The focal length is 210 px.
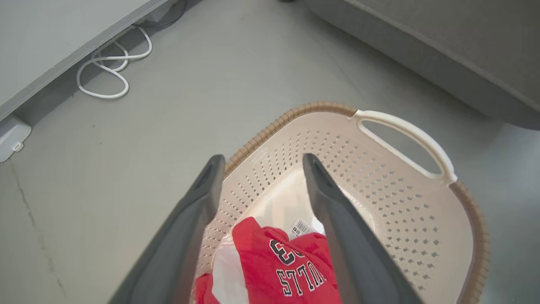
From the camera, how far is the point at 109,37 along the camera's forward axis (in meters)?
0.424

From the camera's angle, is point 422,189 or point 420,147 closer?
point 422,189

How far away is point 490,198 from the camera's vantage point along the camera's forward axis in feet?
1.077

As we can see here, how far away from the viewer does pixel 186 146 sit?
38.9 cm

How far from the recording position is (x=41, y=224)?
1.121ft

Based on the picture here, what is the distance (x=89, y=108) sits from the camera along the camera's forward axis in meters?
0.431

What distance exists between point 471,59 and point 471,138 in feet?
0.559

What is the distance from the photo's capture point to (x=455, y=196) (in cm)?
19.4

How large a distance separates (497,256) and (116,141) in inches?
26.96

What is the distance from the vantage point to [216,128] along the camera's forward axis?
40.1 cm

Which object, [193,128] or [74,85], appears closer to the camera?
[193,128]

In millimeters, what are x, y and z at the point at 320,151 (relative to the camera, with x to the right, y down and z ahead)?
(72, 8, 293)

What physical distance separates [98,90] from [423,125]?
680 mm

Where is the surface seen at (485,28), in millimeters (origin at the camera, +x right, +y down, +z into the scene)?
(268, -146, 239)

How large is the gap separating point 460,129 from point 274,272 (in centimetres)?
42.1

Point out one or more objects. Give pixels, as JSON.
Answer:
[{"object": "barcode sticker", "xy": [304, 228]}]

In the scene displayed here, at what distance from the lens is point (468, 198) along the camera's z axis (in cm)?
18.5
